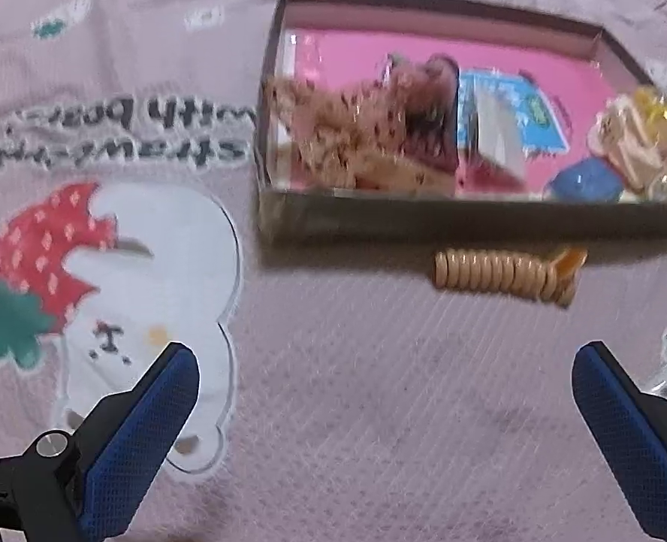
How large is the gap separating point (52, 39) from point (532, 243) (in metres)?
0.396

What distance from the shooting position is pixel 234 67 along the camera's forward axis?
0.973 feet

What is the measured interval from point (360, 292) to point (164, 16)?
292 mm

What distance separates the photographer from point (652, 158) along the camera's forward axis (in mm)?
249

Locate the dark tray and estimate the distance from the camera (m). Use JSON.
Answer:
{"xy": [489, 218], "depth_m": 0.214}

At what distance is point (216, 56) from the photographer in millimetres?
301

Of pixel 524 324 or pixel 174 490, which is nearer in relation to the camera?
pixel 174 490

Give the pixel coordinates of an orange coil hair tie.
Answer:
[504,274]

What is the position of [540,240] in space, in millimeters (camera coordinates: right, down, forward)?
(111, -15, 231)

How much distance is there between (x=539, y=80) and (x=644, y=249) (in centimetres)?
17.1

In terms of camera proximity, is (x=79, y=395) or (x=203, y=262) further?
(x=203, y=262)

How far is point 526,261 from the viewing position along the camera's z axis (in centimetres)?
21.1

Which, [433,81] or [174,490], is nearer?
[174,490]

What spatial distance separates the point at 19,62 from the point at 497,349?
0.395 meters

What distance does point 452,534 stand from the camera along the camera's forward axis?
0.151m

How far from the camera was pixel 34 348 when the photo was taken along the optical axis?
0.572 ft

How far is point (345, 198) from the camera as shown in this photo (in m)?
0.199

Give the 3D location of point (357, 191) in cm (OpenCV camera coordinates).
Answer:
(1.2, -3.8, 21.9)

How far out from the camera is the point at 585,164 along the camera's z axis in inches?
9.38
